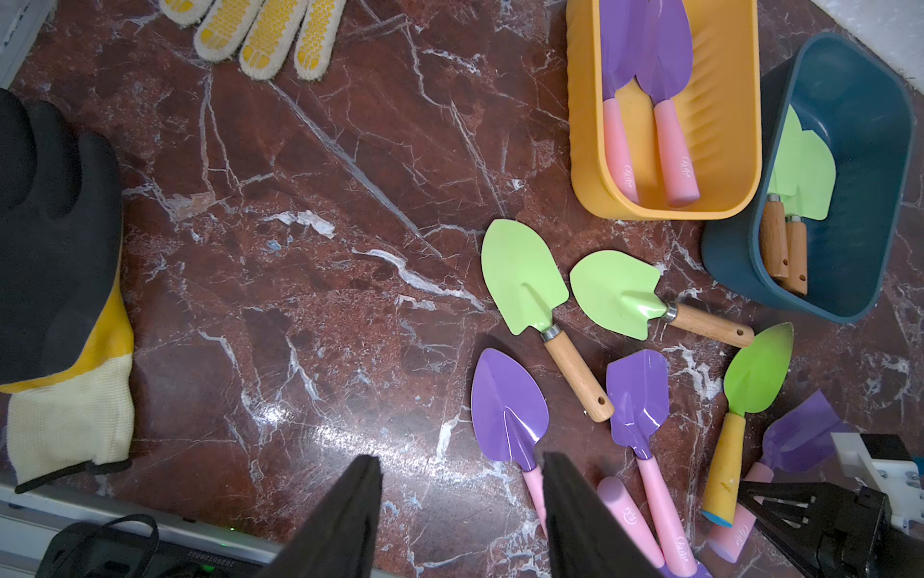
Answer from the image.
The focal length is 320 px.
The in-plane displacement between the gripper axis and the yellow handle at <720, 498> amounts to 9.9 in right and 8.8 in down.
Right now, the purple shovel at <508, 402> is 8.2 in from the gripper tips.
Ignoring sideways offset, the yellow handle at <720, 498> is ahead of the fingertips along the tool axis by 5.1 in.
